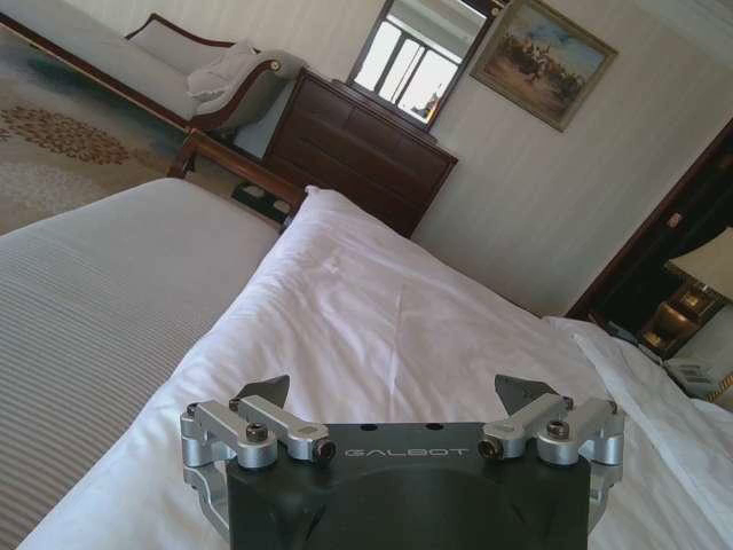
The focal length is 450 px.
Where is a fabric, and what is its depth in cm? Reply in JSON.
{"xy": [112, 285], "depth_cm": 94.4}
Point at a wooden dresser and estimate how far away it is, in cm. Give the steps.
Location: (337, 142)
Opposite edges: (281, 115), (436, 189)
Size in pixels = √((436 − 281)² + (189 − 115)²) = 172 px
Physical size ≈ 115.0 cm
Depth = focal length × physical size ÷ size in pixels = 450 × 115.0 ÷ 172 = 300.9 cm
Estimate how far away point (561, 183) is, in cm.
348.3
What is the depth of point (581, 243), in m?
3.648
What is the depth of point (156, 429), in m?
0.538
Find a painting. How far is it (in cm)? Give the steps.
Location: (541, 60)
Opposite edges: (493, 30), (590, 91)
Size in pixels = √((590 − 493)² + (91 − 30)²) = 115 px
Physical size ≈ 82.2 cm
Depth = focal length × physical size ÷ size in pixels = 450 × 82.2 ÷ 115 = 321.7 cm
